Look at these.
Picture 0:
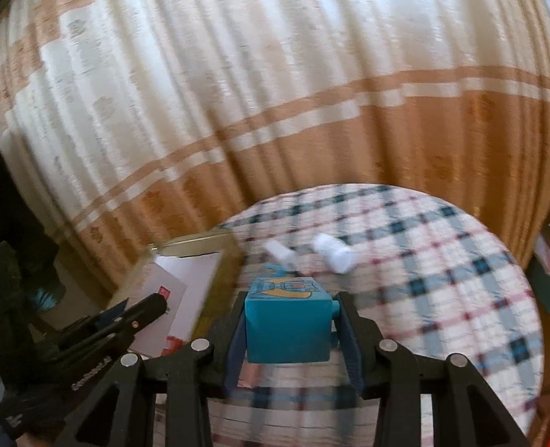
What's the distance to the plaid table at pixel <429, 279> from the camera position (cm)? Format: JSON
{"estimate_cm": 22.3}
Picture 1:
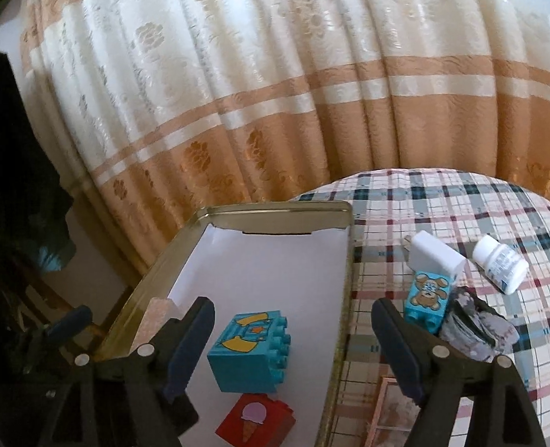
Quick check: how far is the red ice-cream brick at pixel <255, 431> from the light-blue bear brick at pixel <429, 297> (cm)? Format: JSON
{"estimate_cm": 14.9}
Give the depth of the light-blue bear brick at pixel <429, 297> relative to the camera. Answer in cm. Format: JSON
{"estimate_cm": 14.8}
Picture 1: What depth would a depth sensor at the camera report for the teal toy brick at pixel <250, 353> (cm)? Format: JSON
{"estimate_cm": 12.4}
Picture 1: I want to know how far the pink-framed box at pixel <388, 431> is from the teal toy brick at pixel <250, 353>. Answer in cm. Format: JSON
{"estimate_cm": 10.1}
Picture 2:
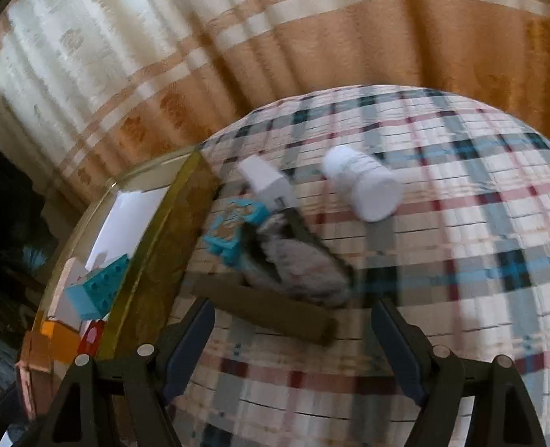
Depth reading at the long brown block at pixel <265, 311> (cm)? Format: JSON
{"estimate_cm": 11.6}
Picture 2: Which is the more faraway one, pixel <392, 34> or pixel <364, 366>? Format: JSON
{"estimate": "pixel <392, 34>"}
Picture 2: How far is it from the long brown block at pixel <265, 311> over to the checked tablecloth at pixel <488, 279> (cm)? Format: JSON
{"estimate_cm": 12.1}
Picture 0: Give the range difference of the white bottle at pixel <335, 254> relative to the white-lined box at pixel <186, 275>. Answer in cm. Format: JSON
{"estimate_cm": -11.8}
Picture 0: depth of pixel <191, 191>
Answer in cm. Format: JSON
{"estimate_cm": 61.0}
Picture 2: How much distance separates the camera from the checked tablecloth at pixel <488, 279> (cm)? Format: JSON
{"estimate_cm": 9.0}
